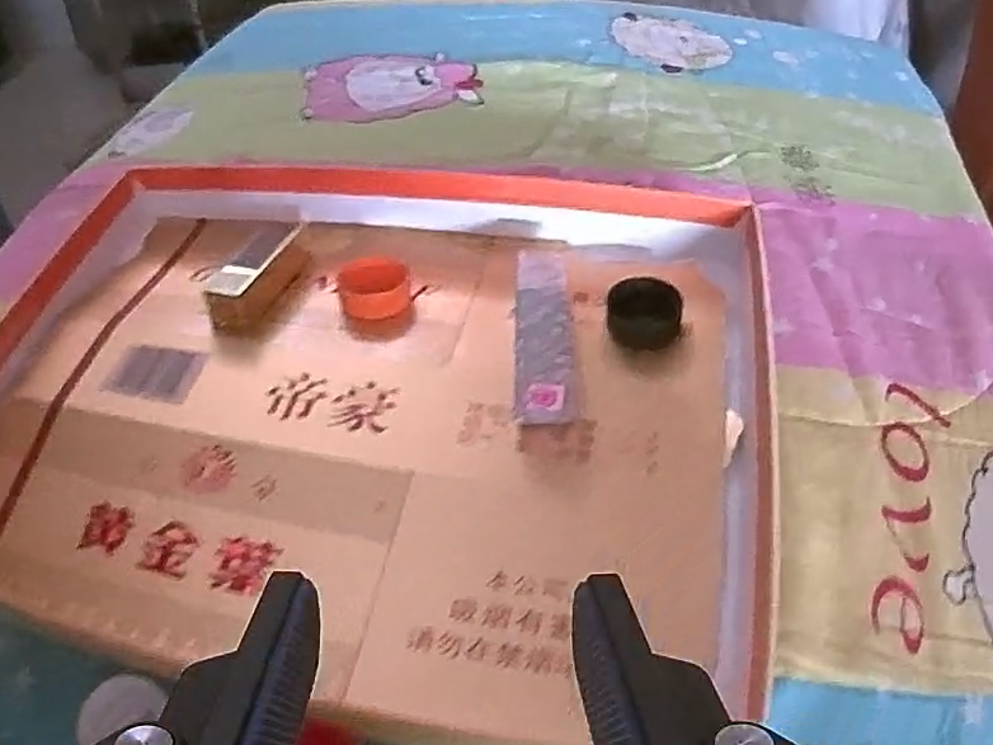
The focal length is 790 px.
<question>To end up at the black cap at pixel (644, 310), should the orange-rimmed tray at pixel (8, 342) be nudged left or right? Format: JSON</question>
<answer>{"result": "right"}</answer>
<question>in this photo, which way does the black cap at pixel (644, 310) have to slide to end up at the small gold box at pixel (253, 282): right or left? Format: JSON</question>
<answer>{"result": "left"}</answer>
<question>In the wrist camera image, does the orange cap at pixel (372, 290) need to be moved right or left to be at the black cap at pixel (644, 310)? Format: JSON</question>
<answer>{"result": "right"}</answer>
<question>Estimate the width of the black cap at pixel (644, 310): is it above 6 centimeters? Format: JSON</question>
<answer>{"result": false}</answer>
